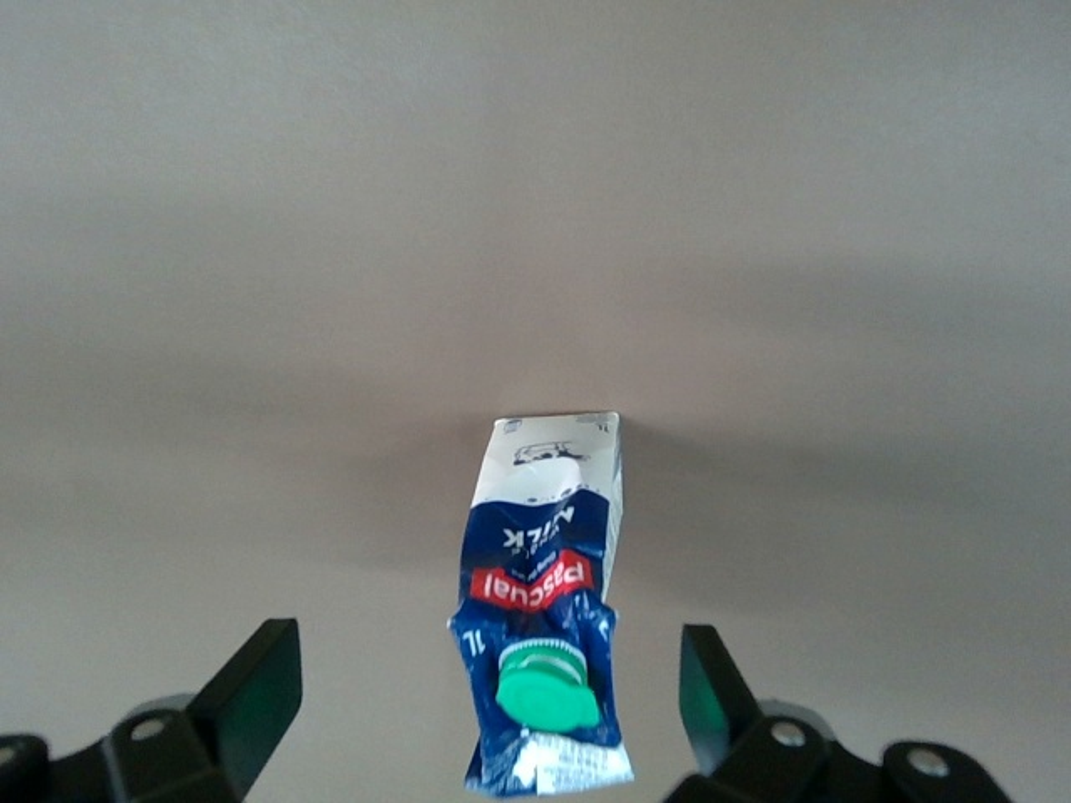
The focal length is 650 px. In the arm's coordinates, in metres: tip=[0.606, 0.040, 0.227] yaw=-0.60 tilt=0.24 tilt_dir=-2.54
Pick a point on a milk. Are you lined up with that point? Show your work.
Milk: pixel (546, 618)
Spot straight below the gripper: (551, 373)
Offset right in the image: about 0.009 m
Offset up in the image: about -0.035 m
Image right, in the arm's axes = (cos(yaw), sin(yaw)) = (cos(-0.60), sin(-0.60)) = (0.825, -0.565)
Image up, in the arm's axes = (-sin(yaw), cos(yaw)) = (0.565, 0.825)
Move = offset right * image right + offset up * image up = 0.009 * (0.825, -0.565) + (-0.035) * (0.565, 0.825) = (-0.012, -0.034) m
Goal = tip + move = (0.606, 0.040) + (-0.012, -0.034) = (0.594, 0.006) m
Distance to move = sqrt((-0.012)^2 + (-0.034)^2) = 0.036 m
Lined up (within 0.02 m)? 0.036 >= 0.02, so no
